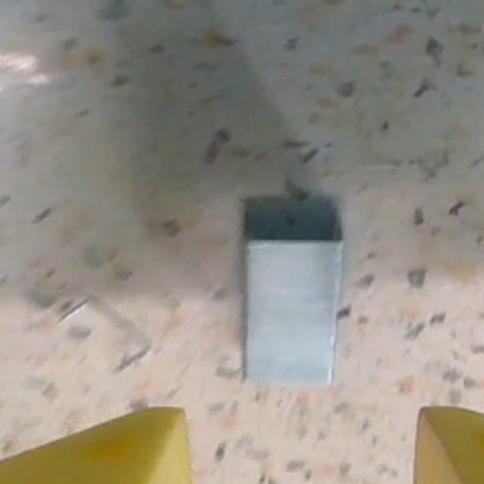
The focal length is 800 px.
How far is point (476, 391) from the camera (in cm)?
12.2
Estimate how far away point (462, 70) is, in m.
0.093
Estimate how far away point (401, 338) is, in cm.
11.5
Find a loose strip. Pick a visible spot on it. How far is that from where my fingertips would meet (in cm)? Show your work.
Where the fingertips would meet: at (301, 446), depth ≈ 9.3 cm
Loose strip: at (293, 289), depth ≈ 10.6 cm
Ahead = object depth − fingertip depth = 10.6 − 9.3 = 1.3 cm
Right of the fingertips ≈ -0.1 cm
Down from the fingertips ≈ -1.6 cm
Straight-line distance = √(ahead² + right² + down²) = √(1.3² + (-0.1)² + (-1.6)²) = 2.1 cm
